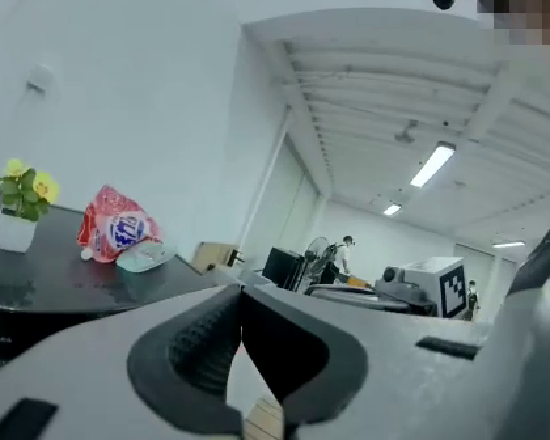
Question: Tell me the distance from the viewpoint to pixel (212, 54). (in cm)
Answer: 98.0 centimetres.

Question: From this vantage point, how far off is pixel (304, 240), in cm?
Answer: 497.3 centimetres.

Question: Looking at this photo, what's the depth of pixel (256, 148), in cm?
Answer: 181.8 centimetres.

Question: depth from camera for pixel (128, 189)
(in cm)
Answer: 86.4 centimetres.

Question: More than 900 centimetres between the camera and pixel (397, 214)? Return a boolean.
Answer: False

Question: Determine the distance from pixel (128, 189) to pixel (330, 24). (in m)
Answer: 1.645 metres.

